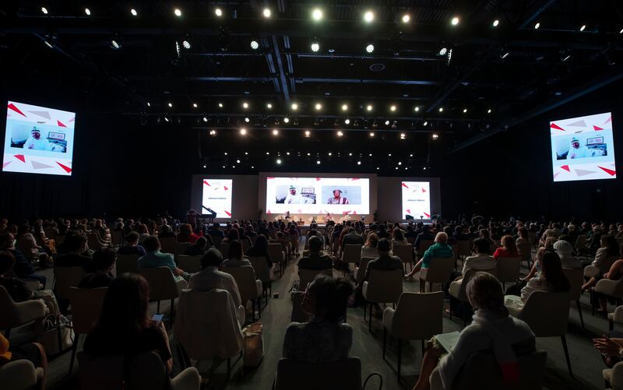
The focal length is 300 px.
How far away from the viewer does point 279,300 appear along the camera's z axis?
5.19 meters

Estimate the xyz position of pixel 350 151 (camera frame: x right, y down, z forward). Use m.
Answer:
(2.31, -2.61, 17.77)

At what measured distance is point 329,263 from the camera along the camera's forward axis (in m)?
4.03

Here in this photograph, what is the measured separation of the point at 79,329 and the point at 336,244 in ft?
22.0

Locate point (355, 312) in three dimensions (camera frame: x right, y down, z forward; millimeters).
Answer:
(685, 1831, 4613)

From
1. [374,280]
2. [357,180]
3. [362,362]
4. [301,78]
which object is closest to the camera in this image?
[362,362]

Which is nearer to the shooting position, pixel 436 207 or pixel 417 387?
pixel 417 387

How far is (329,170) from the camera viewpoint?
19469 millimetres

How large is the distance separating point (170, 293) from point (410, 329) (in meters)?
2.98

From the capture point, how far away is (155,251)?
4.03 meters

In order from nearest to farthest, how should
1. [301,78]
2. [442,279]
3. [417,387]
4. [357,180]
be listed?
[417,387], [442,279], [301,78], [357,180]

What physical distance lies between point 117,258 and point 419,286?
5570 millimetres

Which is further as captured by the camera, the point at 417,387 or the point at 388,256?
the point at 388,256

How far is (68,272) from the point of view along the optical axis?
3.73m

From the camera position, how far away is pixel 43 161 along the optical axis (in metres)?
10.4

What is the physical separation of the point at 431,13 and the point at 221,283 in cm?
821

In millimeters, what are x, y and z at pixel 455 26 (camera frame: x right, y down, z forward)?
(3063, -3603, 6316)

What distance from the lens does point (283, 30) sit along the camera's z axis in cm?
628

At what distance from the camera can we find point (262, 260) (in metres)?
4.89

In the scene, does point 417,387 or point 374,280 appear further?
point 374,280

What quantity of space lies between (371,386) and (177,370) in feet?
6.13

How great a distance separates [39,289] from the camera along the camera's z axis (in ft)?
14.0

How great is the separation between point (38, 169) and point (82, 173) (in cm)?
176
